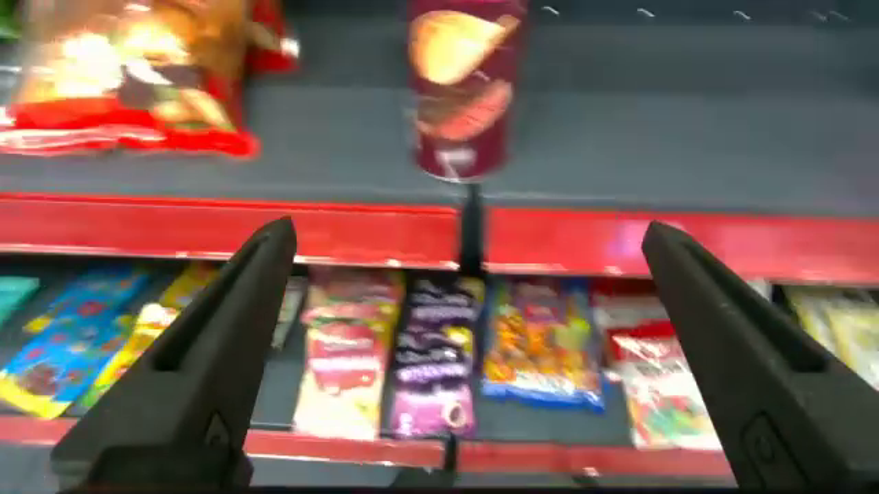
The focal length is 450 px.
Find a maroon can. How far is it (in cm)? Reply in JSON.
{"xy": [464, 32], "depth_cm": 22.7}
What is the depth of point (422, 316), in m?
0.699
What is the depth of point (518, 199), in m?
0.281
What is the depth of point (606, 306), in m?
0.715
